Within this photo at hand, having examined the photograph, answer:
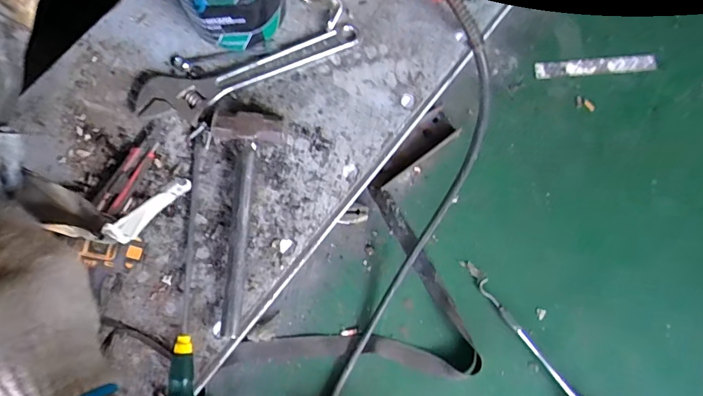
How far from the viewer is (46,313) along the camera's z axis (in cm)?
22.1

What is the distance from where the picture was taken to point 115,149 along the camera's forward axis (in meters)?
0.662

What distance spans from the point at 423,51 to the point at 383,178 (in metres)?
0.531

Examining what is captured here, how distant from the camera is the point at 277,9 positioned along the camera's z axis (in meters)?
0.681

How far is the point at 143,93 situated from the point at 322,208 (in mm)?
325

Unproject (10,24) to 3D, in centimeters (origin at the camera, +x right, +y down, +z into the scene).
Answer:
(-23.3, -11.8, 29.7)

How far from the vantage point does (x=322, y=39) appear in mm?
707

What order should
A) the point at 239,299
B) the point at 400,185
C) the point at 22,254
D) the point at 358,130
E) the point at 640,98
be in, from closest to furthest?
the point at 22,254, the point at 239,299, the point at 358,130, the point at 400,185, the point at 640,98

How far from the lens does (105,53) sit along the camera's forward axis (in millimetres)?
703

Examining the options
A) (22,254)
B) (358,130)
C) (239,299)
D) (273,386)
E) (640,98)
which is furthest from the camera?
(640,98)

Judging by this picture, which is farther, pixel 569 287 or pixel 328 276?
pixel 569 287

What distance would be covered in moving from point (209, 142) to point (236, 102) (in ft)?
0.260

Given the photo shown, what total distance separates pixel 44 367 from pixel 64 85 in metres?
0.624

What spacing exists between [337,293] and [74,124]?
0.731 m

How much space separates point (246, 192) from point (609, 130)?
123.5 centimetres

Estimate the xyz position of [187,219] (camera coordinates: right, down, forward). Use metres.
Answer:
(-0.242, 0.032, 0.640)

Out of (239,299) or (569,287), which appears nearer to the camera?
(239,299)

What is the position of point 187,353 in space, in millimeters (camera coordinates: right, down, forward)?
(-222, 211, 588)

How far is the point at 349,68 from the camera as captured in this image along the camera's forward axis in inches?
27.97

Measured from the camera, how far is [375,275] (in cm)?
117.3

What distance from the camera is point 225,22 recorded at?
639 millimetres

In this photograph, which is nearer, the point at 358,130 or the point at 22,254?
the point at 22,254

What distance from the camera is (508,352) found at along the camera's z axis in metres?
1.151
